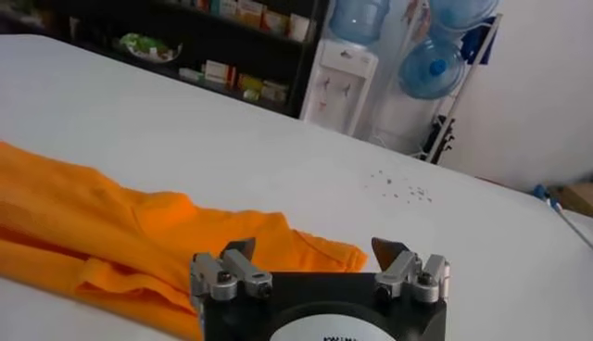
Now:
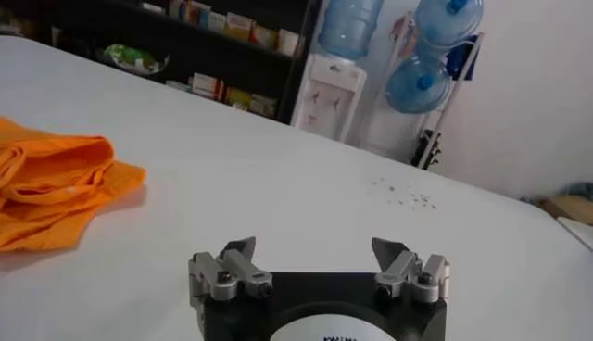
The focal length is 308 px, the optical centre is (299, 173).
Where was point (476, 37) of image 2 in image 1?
[494, 19]
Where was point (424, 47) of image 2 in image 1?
[438, 30]
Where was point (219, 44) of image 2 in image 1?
[230, 31]
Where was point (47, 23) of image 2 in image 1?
[65, 15]
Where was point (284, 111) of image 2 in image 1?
[295, 99]
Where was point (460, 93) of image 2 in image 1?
[474, 78]
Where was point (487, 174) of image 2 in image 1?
[503, 161]
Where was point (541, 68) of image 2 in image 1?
[565, 49]
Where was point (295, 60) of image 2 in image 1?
[305, 46]
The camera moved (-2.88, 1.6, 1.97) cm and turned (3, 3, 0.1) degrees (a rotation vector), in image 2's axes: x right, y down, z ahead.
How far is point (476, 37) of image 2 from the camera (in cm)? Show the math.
Match in image 1: (494, 19)
Lens distortion: small
Without the rotation = (494, 19) rotated by (-3, -3, -0.1) degrees = (468, 43)
Shift in x = 468 - 476 = -8 px, too small to triangulate
Depth by eye: about 134.5 cm
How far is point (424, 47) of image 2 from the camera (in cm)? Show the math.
Match in image 1: (438, 30)
Lens distortion: small
Without the rotation = (438, 30) rotated by (-3, -3, -0.1) degrees = (416, 52)
Shift in x = 416 - 424 = -8 px, too small to triangulate
Depth by eye: about 144.2 cm
